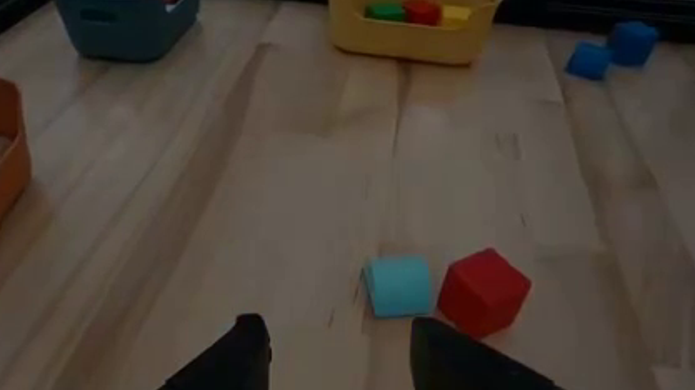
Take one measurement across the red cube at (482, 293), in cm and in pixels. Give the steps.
Physical size ≈ 4.1 cm
Edge pixels: (450, 266), (512, 319)
Size in pixels = sqrt((512 - 450)^2 + (319 - 266)^2) = 82 px
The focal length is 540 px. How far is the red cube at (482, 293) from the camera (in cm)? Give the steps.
Distance from the camera = focal length * physical size / size in pixels = 540 * 4.1 / 82 = 27.0 cm
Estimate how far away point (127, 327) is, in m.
0.268
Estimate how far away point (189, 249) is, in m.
0.309
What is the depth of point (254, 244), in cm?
31.4
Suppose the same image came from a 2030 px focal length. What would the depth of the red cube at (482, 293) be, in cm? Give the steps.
Distance from the camera = focal length * physical size / size in pixels = 2030 * 4.1 / 82 = 101.5 cm
